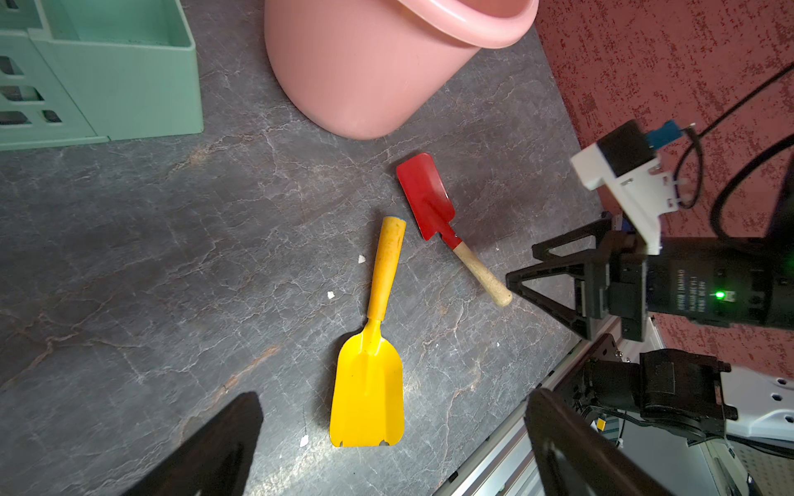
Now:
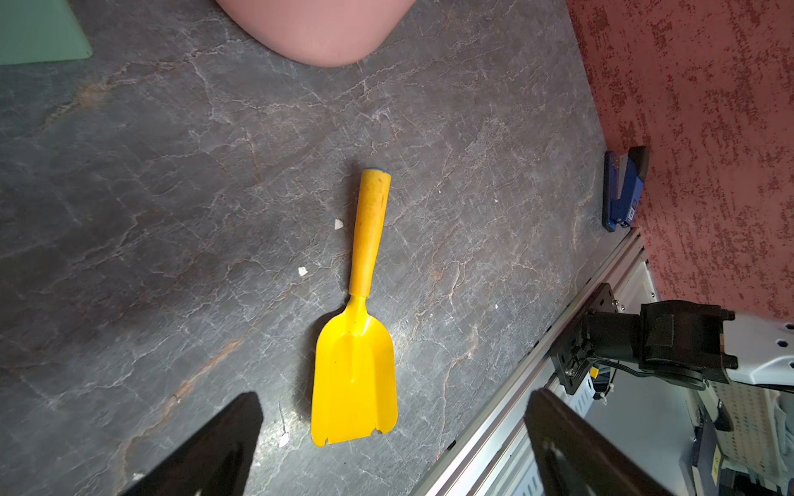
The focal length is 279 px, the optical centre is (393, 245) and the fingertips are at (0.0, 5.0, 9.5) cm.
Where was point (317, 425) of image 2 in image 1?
[335, 429]
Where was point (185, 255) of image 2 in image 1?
[245, 274]
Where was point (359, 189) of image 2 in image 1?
[379, 232]
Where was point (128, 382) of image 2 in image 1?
[193, 369]
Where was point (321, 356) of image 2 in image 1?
[341, 369]
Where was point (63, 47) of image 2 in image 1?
[186, 125]
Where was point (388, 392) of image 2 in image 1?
[396, 409]
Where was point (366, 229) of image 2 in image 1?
[384, 263]
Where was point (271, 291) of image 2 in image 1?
[305, 308]
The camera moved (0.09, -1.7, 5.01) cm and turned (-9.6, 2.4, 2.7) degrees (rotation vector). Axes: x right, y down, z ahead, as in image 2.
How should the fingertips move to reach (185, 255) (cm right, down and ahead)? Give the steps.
Match in image 1: (245, 274)
Lens distortion: small
Corrected for the turn = (245, 274) rotated by (9.6, -2.4, -2.7) degrees = (231, 235)
Shift in x = 231 − 185 = 46 px
Pixels from centre = 231 − 393 = -162 px
Depth = (focal length × move right − pixels from centre × move ahead) / shift = (279 × 0.09 − (-162) × 5.01) / 46 = (25.11 − (-811.62)) / 46 = 836.73 / 46 = 18.2 cm
Right of the camera = (x − centre x) × depth / focal length = (185 − 393) × 18.2 / 279 = -13.6 cm
Down from the camera = (y − centre y) × depth / focal length = (255 − 245) × 18.2 / 279 = 0.7 cm
Offset = (right, down, depth) − fingertips = (-13.6, 0.7, 18.2) − (0.0, 5.0, 9.5) = (-13.6, -4.3, 8.7) cm
Between the fingers? no
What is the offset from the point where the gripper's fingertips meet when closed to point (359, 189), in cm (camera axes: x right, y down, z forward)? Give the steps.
Match in image 1: (379, 232)
Lens distortion: small
Corrected for the turn = (379, 232) rotated by (9.6, -2.4, -2.7) degrees = (365, 185)
Shift in x = 365 − 359 = 6 px, too small to triangulate
Depth by eye ≈ 23.9 cm
Right of the camera ≈ -2.9 cm
Down from the camera ≈ -4.5 cm
Offset = (right, down, depth) − fingertips = (-2.9, -4.5, 23.9) − (0.0, 5.0, 9.5) = (-2.9, -9.5, 14.4) cm
Between the fingers? no
